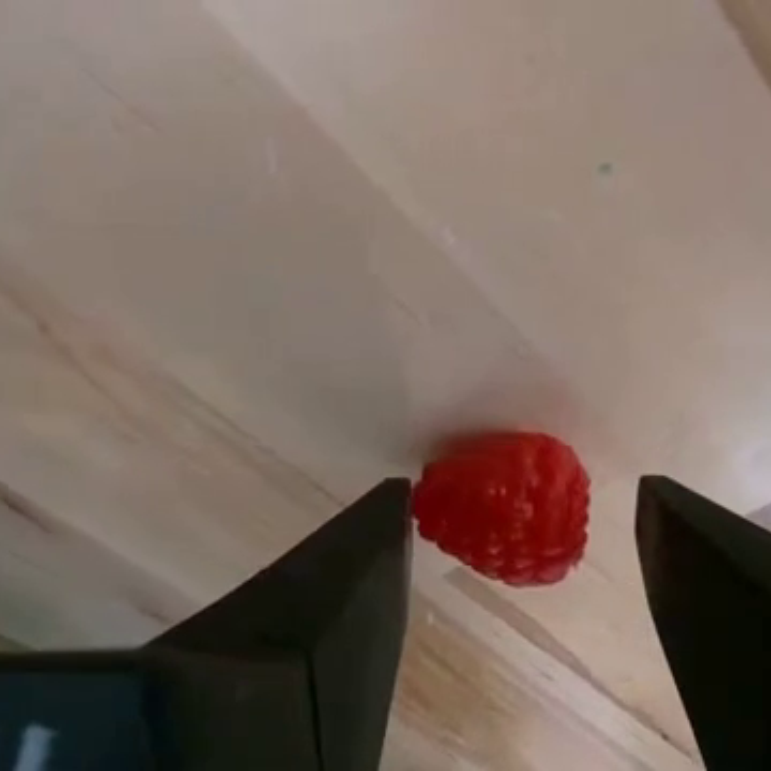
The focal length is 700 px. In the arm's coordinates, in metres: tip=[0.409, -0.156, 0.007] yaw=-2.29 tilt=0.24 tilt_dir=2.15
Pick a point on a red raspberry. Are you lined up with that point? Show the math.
Red raspberry: at (502, 508)
Where the gripper would land: (533, 505)
Offset right in the picture ≈ -0.006 m
Offset up in the picture ≈ 0.002 m
Picture right, in the arm's axes = (cos(yaw), sin(yaw)) = (cos(-2.29), sin(-2.29)) = (-0.659, -0.752)
Picture up, in the arm's axes = (-sin(yaw), cos(yaw)) = (0.752, -0.659)
Move = offset right · picture right + offset up · picture up = -0.006 · (-0.659, -0.752) + 0.002 · (0.752, -0.659) = (0.005, 0.003) m
New position = tip + move = (0.409, -0.156) + (0.005, 0.003) = (0.414, -0.153) m
Length of the move = √(0.005² + 0.003²) = 0.006 m
Lined up (within 0.02 m)? 0.006 < 0.02, so yes
